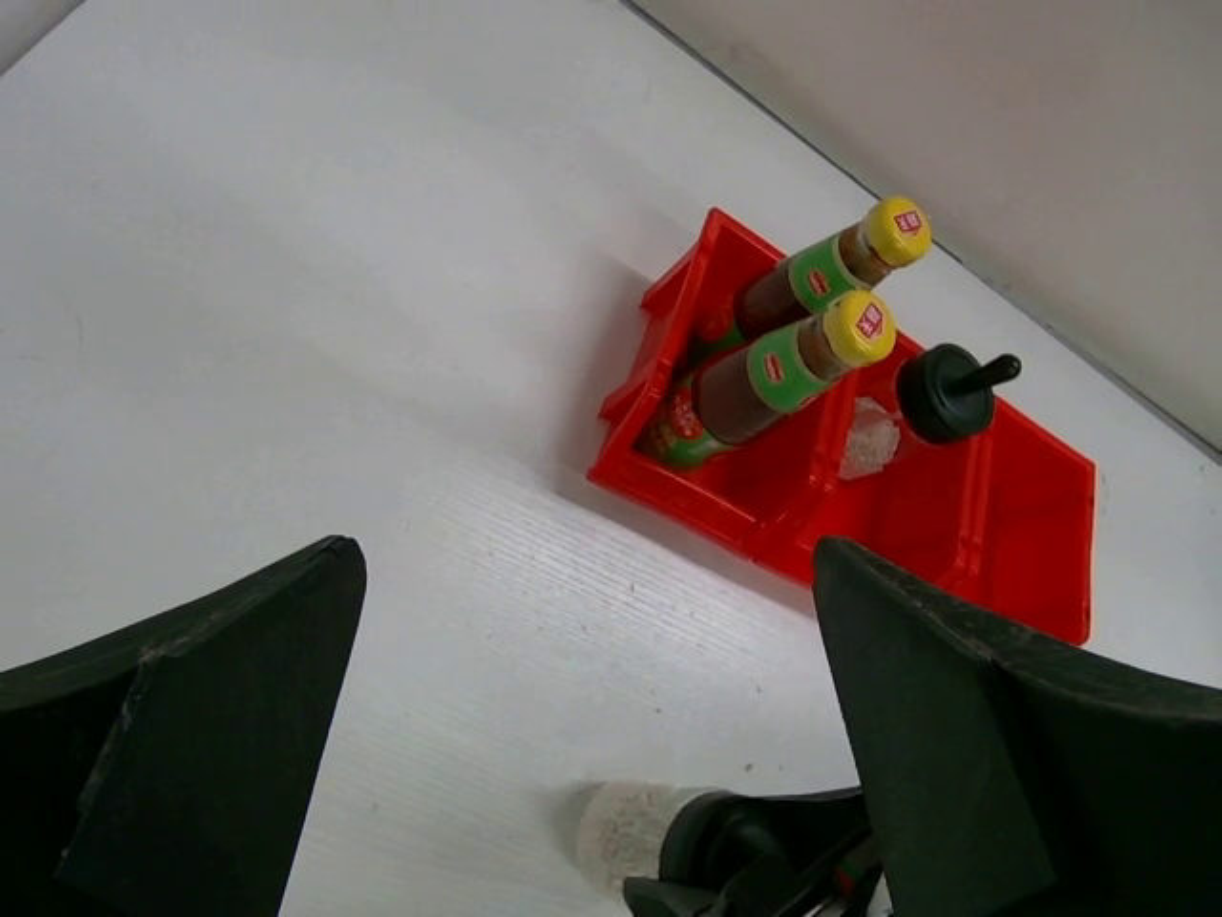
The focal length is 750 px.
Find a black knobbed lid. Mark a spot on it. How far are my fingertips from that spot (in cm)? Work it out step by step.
Where the fingertips would meet: at (586, 551), depth ≈ 14.9 cm
Black knobbed lid: at (944, 386), depth ≈ 45.2 cm
Forward = object depth - fingertip depth = 45.2 - 14.9 = 30.3 cm
Right of the fingertips ≈ 20.5 cm
Down from the fingertips ≈ -6.6 cm
Straight-line distance = √(forward² + right² + down²) = √(30.3² + 20.5² + (-6.6)²) = 37.2 cm
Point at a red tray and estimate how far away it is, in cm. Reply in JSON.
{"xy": [978, 526], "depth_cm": 47.9}
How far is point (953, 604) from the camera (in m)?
0.10
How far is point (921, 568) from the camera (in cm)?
48.9
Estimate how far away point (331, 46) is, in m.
0.46
